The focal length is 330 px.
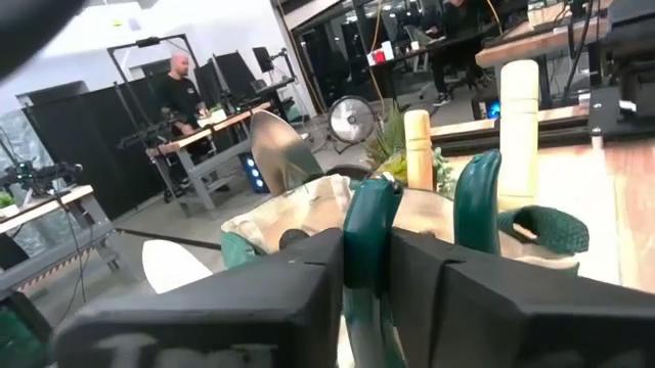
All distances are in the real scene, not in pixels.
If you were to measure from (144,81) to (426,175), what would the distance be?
414.0 cm

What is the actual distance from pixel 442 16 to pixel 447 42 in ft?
0.922

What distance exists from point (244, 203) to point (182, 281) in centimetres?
319.9

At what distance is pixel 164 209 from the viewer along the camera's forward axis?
4.207 meters

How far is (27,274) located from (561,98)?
395.8cm

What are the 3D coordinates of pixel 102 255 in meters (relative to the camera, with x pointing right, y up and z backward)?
(-1.878, -0.560, -2.719)

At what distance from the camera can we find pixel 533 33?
1.535 m

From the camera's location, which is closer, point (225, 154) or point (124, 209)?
point (225, 154)

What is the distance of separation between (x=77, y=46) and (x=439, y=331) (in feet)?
16.056

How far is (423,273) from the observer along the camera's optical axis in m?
0.068

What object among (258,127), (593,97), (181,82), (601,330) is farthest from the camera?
(181,82)

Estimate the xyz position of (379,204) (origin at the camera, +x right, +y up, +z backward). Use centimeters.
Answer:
(1.4, -0.5, -9.4)

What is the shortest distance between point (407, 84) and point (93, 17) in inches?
149.81

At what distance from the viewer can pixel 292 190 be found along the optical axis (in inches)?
10.22

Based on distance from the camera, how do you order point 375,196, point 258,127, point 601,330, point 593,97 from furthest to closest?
1. point 593,97
2. point 258,127
3. point 375,196
4. point 601,330

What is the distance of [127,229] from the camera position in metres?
3.923

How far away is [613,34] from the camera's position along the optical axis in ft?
1.310

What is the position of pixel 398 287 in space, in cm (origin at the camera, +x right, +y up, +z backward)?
(1.7, -2.5, -8.4)

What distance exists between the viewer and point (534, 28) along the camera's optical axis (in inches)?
63.16

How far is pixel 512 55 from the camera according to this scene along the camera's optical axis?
1517mm

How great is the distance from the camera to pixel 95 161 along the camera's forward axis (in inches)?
148.26

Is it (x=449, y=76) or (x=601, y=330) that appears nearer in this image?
(x=601, y=330)

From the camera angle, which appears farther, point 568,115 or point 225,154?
point 225,154
